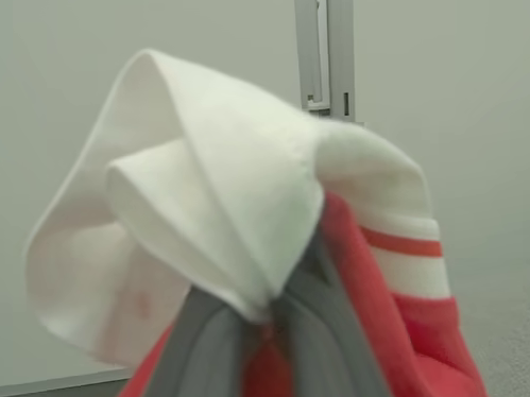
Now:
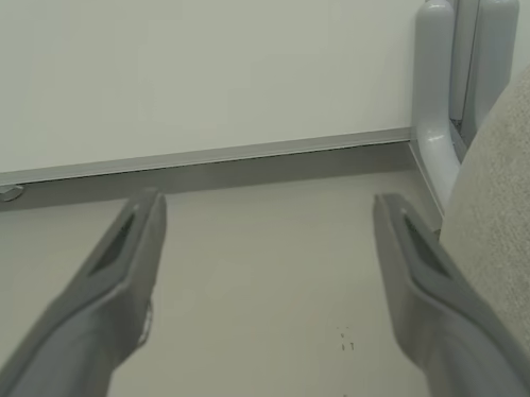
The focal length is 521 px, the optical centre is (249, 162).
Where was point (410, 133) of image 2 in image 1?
hidden
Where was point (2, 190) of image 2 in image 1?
out of view
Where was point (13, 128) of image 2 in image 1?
[12, 349]
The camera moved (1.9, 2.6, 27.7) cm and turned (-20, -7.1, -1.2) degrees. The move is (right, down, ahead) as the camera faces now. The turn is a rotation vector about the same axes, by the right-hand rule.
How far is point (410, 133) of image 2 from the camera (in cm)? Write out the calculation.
Match in image 1: hidden, so can't triangulate
Estimated depth ≈ 64.3 cm
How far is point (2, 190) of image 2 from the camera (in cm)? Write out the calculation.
Match in image 1: out of view, so can't triangulate
Estimated depth ≈ 75.2 cm
